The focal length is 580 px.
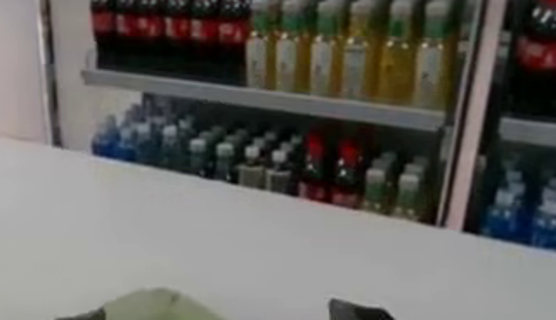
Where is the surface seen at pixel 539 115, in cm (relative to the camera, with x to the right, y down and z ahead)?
(47.7, -8.0, 113.2)

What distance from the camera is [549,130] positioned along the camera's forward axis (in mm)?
1103

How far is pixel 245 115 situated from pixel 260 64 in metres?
0.31

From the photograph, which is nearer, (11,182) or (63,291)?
(63,291)

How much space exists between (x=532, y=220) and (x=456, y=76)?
346mm

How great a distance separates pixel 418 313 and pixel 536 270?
120 mm

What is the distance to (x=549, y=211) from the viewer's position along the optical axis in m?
1.15

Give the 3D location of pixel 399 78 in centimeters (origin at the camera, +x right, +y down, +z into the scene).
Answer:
(23.8, -16.1, 120.5)

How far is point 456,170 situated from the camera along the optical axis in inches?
42.71

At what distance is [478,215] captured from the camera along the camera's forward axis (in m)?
1.18

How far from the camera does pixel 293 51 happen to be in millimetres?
1259

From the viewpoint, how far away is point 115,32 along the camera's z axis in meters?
1.41

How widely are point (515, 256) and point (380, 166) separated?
0.85 metres

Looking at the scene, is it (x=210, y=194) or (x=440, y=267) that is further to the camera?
(x=210, y=194)

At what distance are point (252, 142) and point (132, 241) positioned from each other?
102.7cm

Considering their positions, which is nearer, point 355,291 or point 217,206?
point 355,291

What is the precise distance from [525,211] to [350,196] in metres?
0.34

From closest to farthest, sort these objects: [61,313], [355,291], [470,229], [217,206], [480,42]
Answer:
1. [61,313]
2. [355,291]
3. [217,206]
4. [480,42]
5. [470,229]

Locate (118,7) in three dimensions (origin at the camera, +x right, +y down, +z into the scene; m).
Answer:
(-0.391, -0.371, 1.386)

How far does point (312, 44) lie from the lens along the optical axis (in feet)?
4.17

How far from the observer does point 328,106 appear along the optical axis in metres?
1.24

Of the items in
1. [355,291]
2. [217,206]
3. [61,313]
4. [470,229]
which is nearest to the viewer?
[61,313]

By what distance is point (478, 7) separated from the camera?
39.70 inches
